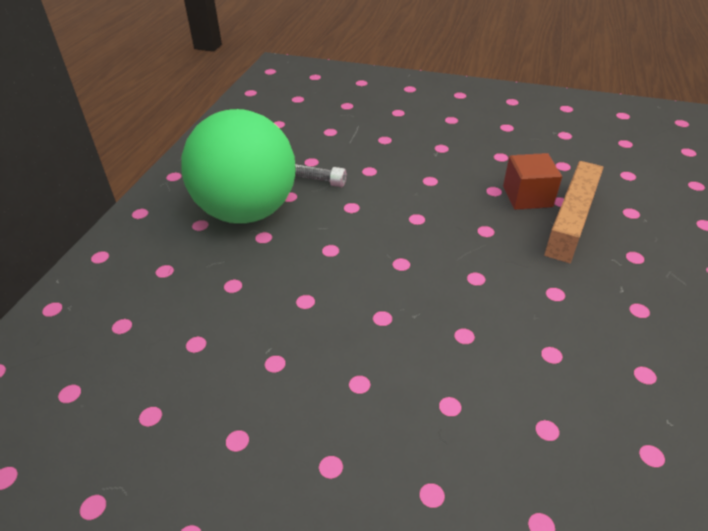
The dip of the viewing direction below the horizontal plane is 43°.
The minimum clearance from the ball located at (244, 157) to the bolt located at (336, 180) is 14 millimetres.
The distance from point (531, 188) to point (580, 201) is 30 millimetres.
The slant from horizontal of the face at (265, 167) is 64°.
